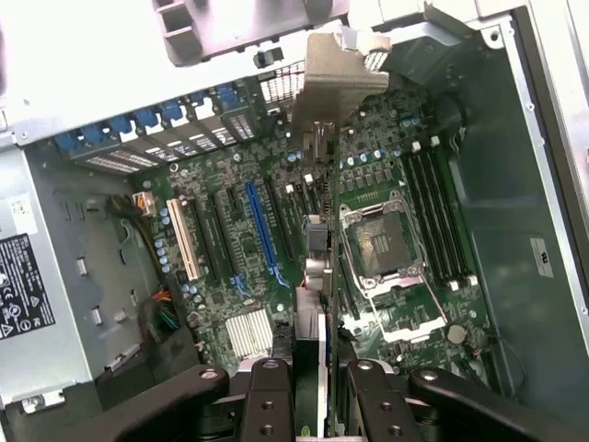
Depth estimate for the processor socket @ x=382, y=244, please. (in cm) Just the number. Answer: 38
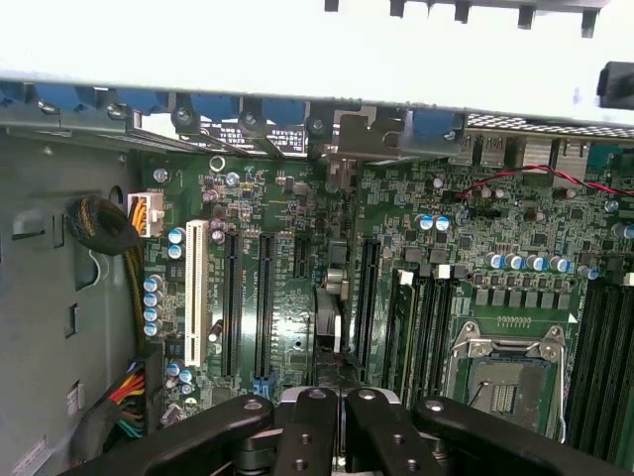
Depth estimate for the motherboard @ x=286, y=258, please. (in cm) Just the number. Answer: 24
